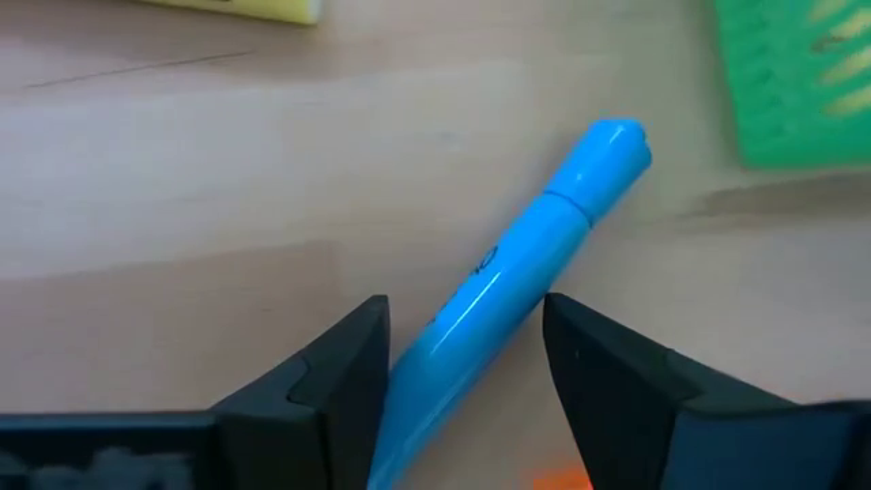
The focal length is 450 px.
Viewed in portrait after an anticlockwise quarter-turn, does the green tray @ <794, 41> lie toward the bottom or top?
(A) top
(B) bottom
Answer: A
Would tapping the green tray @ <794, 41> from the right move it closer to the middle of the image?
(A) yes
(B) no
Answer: A
